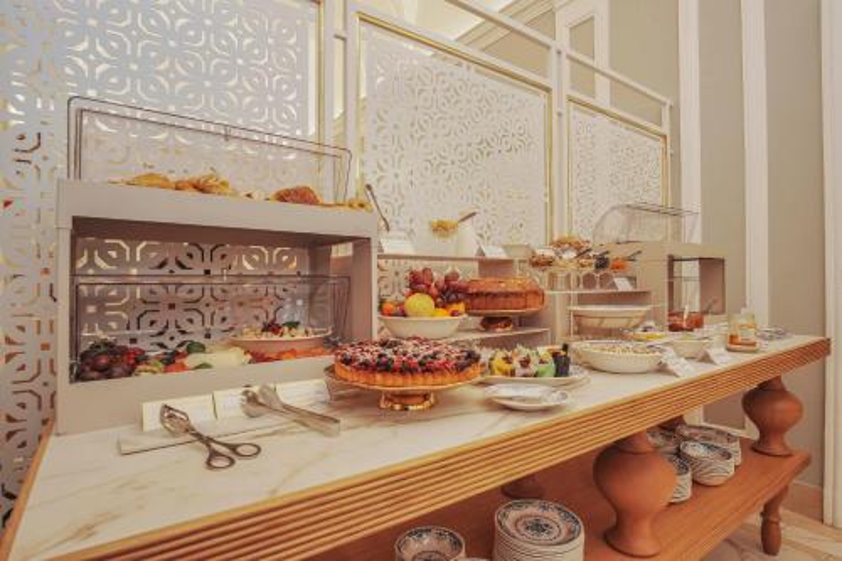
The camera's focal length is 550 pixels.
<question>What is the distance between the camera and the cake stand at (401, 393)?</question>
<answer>104 centimeters.</answer>
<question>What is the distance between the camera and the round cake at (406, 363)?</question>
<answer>103 centimeters.</answer>
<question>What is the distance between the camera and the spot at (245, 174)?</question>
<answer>152 centimeters.</answer>
